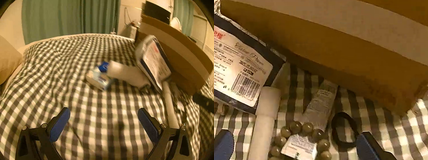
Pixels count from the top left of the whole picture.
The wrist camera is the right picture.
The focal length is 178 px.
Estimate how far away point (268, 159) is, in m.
0.17
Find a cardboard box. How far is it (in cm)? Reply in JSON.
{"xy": [339, 29], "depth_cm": 13.4}
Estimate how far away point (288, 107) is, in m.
0.21
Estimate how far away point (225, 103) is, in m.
0.20
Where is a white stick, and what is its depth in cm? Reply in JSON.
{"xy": [262, 144], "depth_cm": 17.6}
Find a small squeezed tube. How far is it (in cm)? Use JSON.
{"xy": [313, 121], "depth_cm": 18.5}
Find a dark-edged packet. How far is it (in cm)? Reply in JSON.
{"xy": [227, 60], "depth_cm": 20.0}
